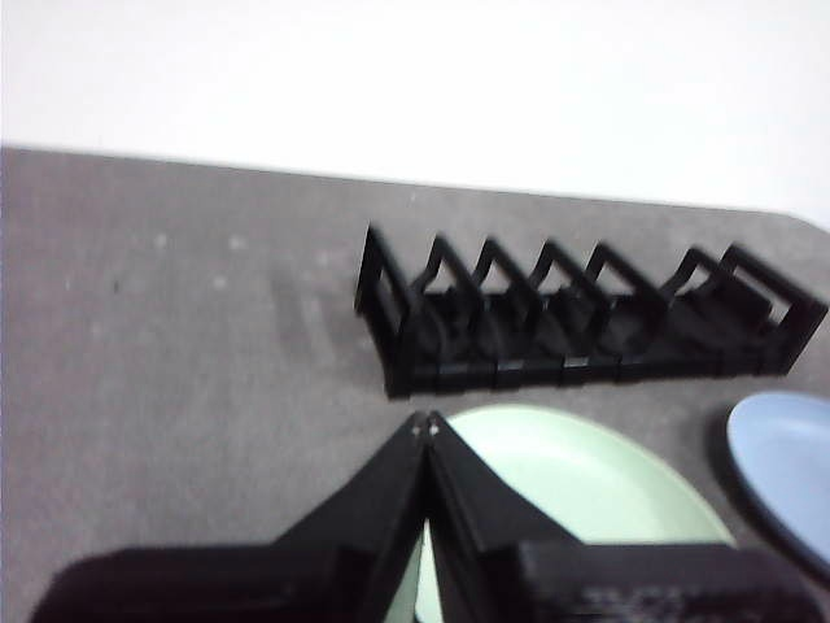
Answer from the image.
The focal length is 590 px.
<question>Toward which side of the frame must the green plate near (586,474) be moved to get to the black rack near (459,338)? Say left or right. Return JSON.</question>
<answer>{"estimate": "left"}</answer>
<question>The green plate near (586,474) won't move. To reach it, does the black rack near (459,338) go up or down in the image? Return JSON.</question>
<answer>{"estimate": "down"}</answer>
